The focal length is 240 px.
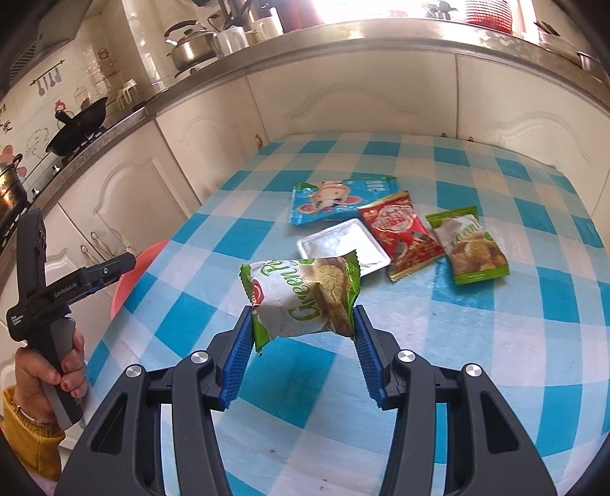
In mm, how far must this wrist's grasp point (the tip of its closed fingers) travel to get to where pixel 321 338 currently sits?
39

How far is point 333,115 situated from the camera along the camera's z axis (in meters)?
0.396

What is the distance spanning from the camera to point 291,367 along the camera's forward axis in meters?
0.148

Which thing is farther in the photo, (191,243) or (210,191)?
(210,191)

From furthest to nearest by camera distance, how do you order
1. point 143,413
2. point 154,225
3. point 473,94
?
point 154,225, point 473,94, point 143,413

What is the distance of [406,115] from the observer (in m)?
0.335

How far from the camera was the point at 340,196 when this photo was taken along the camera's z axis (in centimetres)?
24.2

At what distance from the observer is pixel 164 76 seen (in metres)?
0.705

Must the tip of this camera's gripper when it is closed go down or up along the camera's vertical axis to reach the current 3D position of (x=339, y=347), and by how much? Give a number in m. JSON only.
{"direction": "down", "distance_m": 0.028}

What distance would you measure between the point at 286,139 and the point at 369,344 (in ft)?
1.480

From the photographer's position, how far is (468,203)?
213 millimetres

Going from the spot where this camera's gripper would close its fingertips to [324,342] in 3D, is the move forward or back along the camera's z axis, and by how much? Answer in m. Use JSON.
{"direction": "forward", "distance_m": 0.026}

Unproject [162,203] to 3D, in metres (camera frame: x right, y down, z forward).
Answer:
(-0.498, -0.169, 0.694)

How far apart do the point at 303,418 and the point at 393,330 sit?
8.4 cm

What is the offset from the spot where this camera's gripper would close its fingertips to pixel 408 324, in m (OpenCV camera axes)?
(0.070, 0.014, 0.020)

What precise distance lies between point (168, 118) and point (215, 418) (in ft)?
2.516

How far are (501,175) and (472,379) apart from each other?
0.322 metres

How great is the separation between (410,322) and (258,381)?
114 mm

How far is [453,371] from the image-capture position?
0.068 m

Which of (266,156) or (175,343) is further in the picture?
(266,156)

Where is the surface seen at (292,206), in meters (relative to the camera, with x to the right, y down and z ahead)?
(-0.015, -0.051, 0.255)

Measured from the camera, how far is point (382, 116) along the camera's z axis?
0.357m

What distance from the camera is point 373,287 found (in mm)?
177

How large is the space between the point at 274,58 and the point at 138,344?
49.5cm

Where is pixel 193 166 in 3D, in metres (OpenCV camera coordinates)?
(-0.376, -0.286, 0.682)

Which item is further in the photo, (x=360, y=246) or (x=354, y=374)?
(x=360, y=246)

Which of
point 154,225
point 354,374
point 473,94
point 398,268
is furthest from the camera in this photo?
point 154,225
